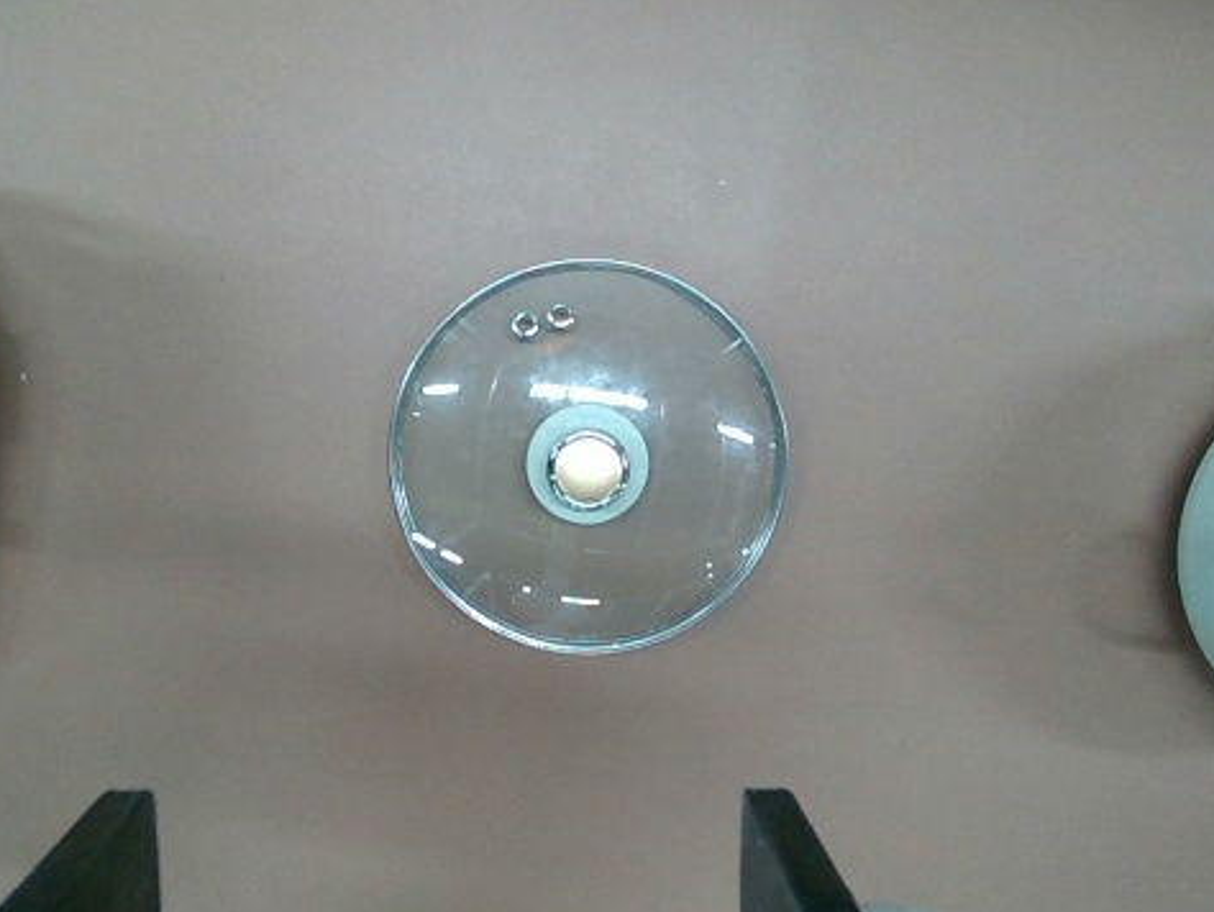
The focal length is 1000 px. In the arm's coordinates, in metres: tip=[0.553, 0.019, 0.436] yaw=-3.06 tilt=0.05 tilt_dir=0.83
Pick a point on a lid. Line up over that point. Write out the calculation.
Lid: pixel (590, 457)
Spot straight below the gripper: (527, 449)
Error right in the image ≈ 0.037 m
Error up in the image ≈ -0.004 m
Image right, in the arm's axes = (cos(yaw), sin(yaw)) = (cos(-3.06), sin(-3.06)) = (-0.997, -0.082)
Image up, in the arm's axes = (-sin(yaw), cos(yaw)) = (0.082, -0.997)
Move = error right × image right + error up × image up = 0.037 × (-0.997, -0.082) + (-0.004) × (0.082, -0.997) = (-0.037, 0.001) m
Target = tip + move = (0.553, 0.019) + (-0.037, 0.001) = (0.516, 0.020) m
Distance to move = √((-0.037)² + 0.001²) = 0.037 m
Lined up to begin with (within 0.02 m)? 0.037 ≥ 0.02, so no
